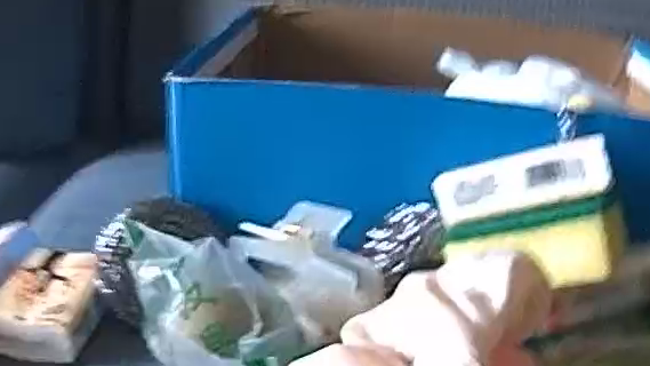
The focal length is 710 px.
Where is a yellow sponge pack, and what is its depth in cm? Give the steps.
Location: (538, 214)
Edges: (446, 238), (621, 203)
Size in the image = sqrt((621 - 446)**2 + (238 - 203)**2) = 178 px
Actual size ~ 7.3 cm
Distance from the camera = focal length * actual size / size in the image = 710 * 7.3 / 178 = 29.1 cm
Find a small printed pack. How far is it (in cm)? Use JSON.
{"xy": [41, 305], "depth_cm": 33.7}
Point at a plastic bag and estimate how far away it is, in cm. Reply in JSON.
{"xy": [241, 317], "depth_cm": 27.0}
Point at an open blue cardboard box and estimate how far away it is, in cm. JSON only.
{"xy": [367, 157], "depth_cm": 35.5}
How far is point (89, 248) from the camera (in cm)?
43.1
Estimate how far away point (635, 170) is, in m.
0.35
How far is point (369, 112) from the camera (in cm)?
34.4
